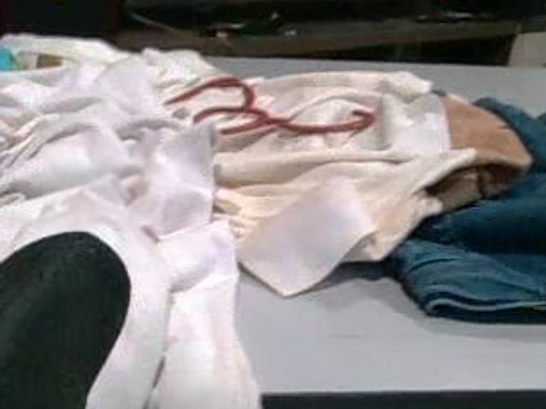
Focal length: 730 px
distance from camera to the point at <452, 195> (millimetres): 417
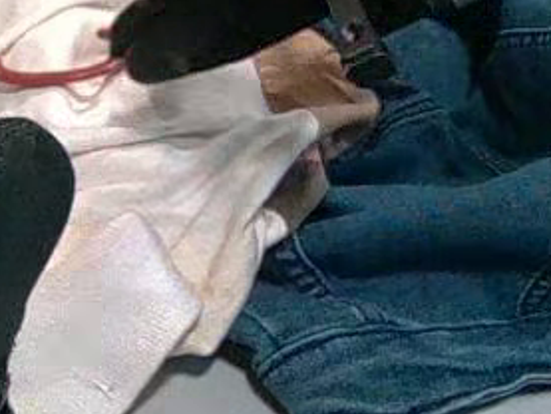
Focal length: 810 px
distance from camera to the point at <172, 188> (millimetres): 292
